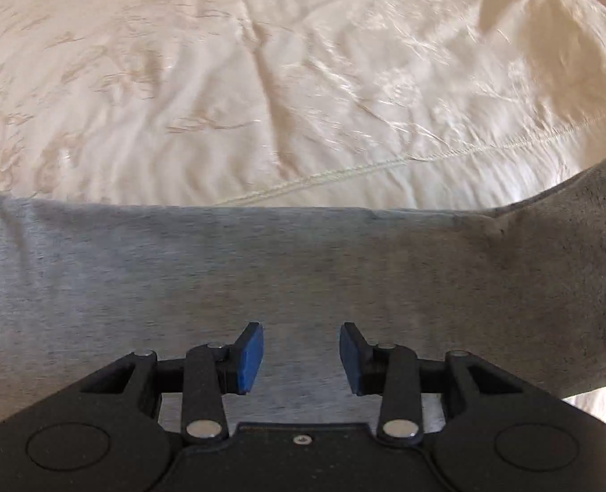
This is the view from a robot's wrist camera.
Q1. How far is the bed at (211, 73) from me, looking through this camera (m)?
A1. 0.283 m.

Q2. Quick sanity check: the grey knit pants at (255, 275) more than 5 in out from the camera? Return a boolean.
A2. True

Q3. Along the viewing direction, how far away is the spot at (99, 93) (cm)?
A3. 26.1 cm.

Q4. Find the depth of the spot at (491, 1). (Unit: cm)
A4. 42.1 cm.

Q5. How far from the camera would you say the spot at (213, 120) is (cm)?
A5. 26.4 cm.

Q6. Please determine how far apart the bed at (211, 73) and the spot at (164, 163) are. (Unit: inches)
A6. 4.3 in.

